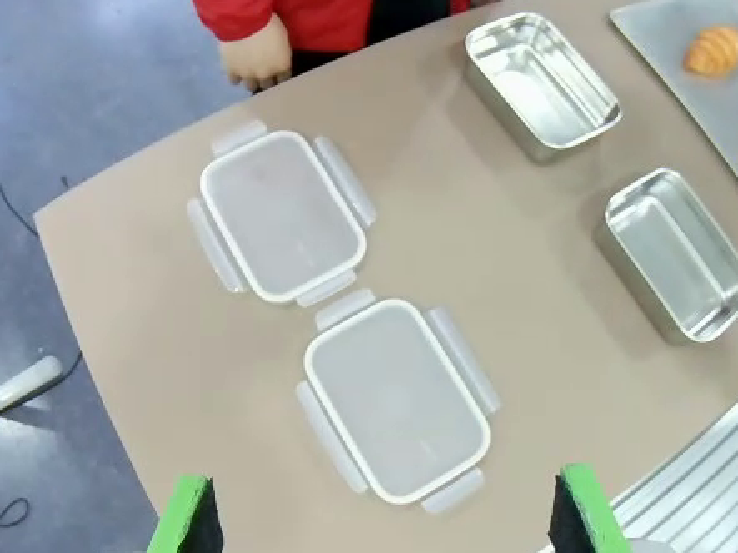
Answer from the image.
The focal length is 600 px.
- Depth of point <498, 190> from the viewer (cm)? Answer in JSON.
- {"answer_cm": 66.9}
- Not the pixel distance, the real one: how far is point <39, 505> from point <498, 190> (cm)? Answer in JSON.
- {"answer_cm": 138.2}
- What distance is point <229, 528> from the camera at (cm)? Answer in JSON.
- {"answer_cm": 53.8}
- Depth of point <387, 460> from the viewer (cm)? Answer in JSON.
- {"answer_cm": 56.6}
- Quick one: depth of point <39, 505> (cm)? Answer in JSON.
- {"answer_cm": 132.8}
